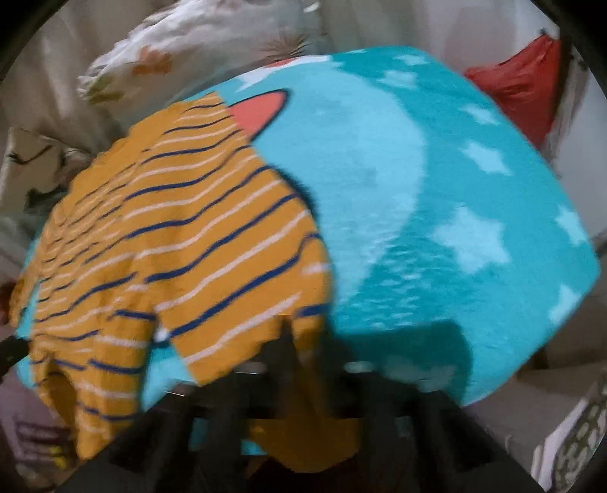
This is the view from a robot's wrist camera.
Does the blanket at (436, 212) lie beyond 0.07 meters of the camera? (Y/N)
Y
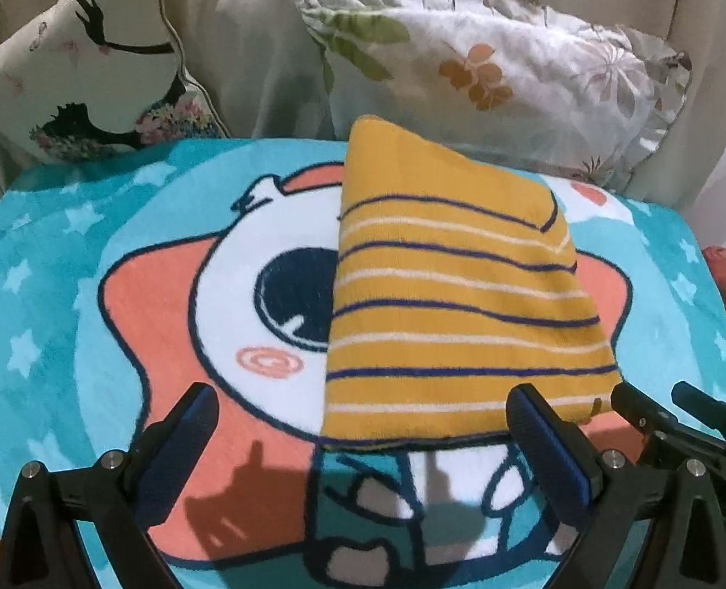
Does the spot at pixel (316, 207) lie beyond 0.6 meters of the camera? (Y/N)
N
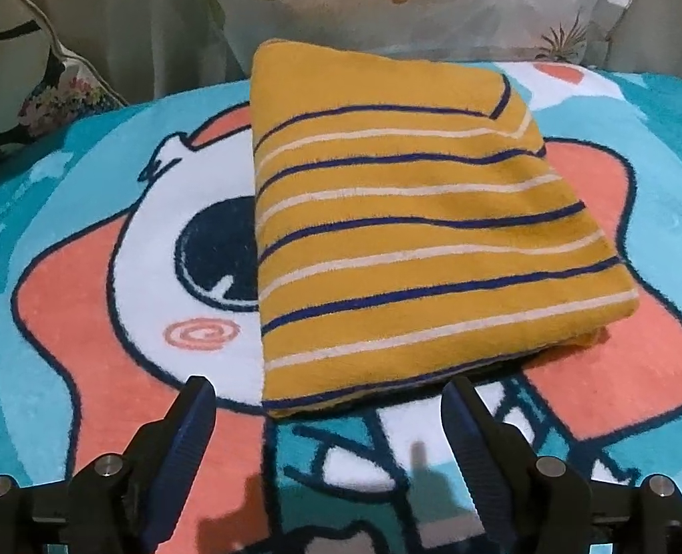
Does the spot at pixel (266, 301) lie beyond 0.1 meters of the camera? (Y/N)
Y
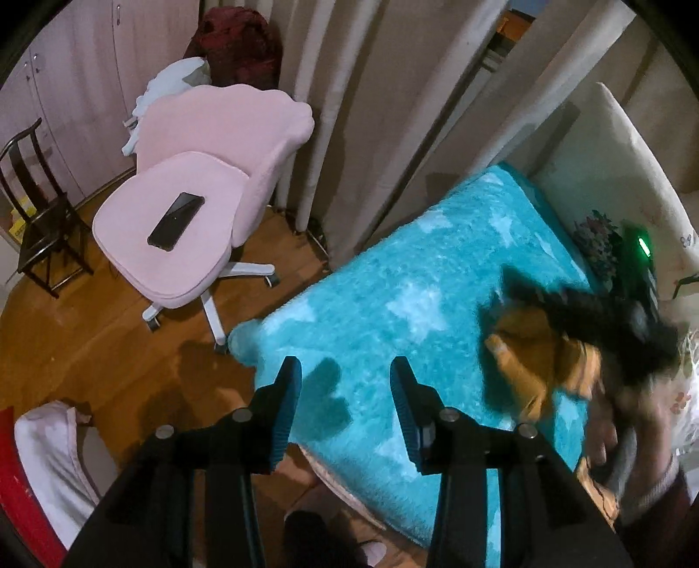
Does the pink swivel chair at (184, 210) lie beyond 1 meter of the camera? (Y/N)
N
